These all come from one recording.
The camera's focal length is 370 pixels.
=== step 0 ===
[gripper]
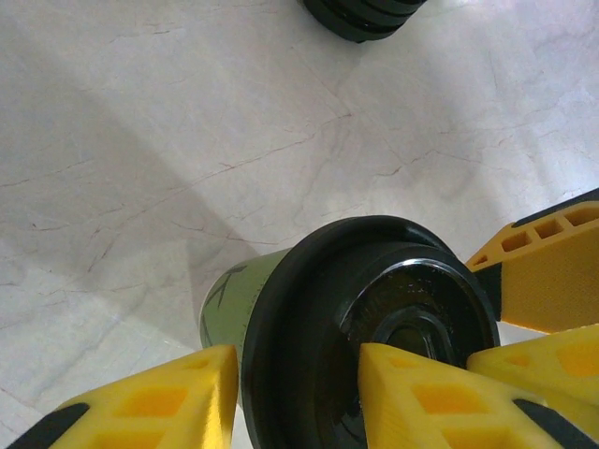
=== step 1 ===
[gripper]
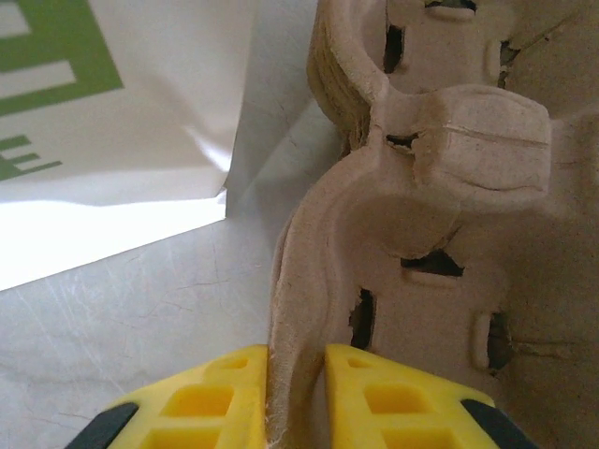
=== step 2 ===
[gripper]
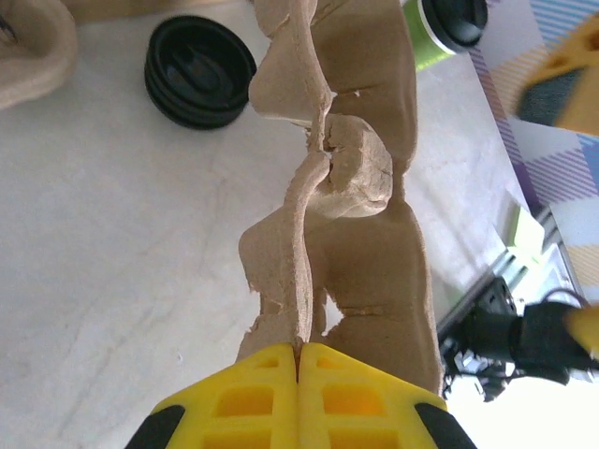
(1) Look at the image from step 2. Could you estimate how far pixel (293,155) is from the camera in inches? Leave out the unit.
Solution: 15.3
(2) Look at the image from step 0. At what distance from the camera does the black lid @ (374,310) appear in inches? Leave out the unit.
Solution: 3.7
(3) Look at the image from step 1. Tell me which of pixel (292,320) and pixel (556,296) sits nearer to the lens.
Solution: pixel (292,320)
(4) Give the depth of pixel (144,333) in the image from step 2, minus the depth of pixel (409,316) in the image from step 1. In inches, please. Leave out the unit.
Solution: 6.6
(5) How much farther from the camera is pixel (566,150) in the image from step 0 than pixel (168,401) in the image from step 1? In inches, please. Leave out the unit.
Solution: 13.1
